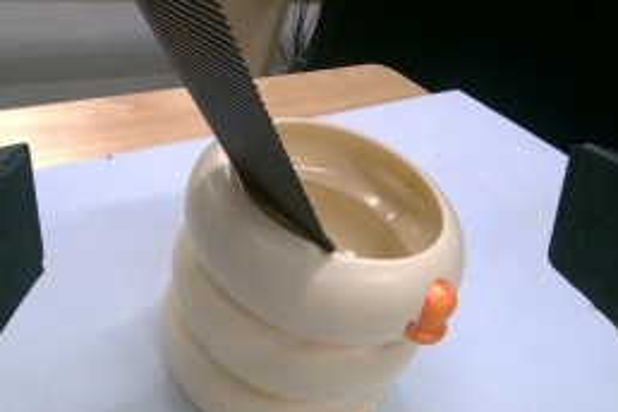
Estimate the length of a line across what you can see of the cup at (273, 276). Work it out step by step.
True size ≈ 10.0 cm
Edges: (172, 257), (452, 312)
Size in pixels = √((452 − 172)² + (312 − 257)²) = 285 px
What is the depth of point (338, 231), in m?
0.225
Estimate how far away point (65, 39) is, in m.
2.011
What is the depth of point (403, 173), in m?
0.208
